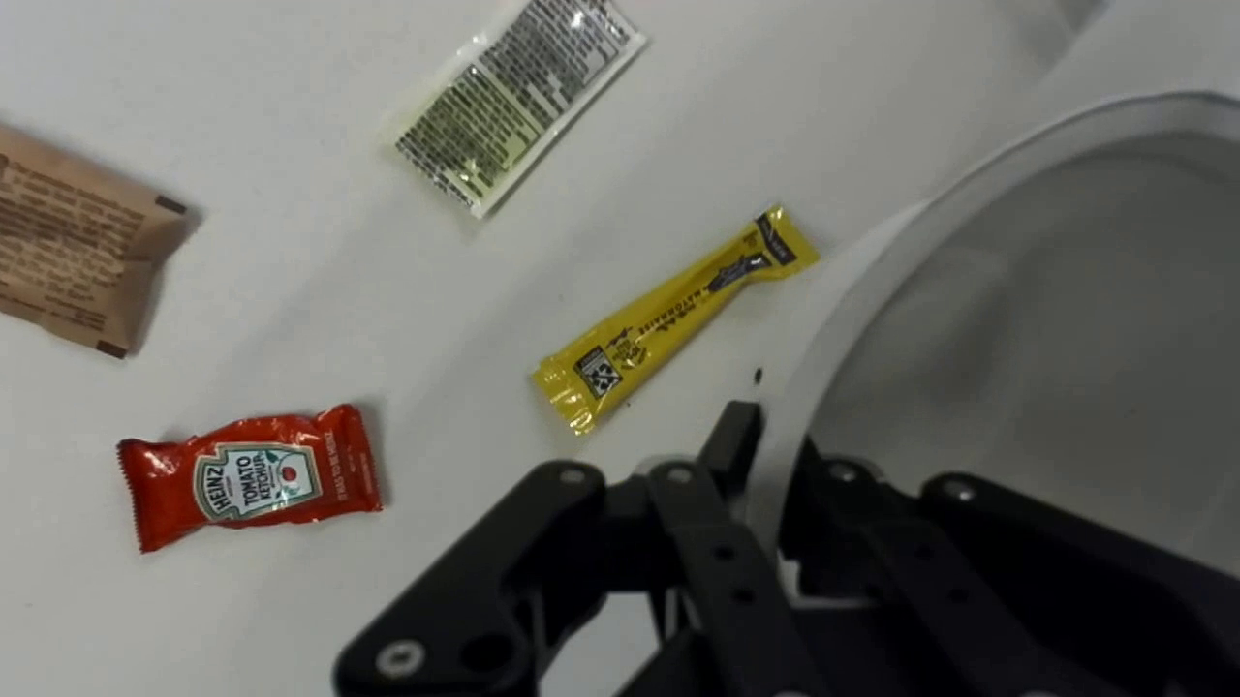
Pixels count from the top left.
Q1. If I'm looking into the lens and want the yellow sachet at (679,315) moved next to the ketchup packet at (255,476), do I move it to my left or right?
A1. right

Q2. Treating the image as a 2D array with row 0 at the bottom, is the ketchup packet at (255,476) in a higher-numbered row than the yellow sachet at (679,315)?
A2. no

Q3. Would the yellow sachet at (679,315) have to shift left in the image to move horizontally toward the ketchup packet at (255,476)?
A3. yes

Q4. For the part of the white bowl at (1085,320) to be deleted by the crop, which half of the frame should be trimmed off, right or left?
A4. right

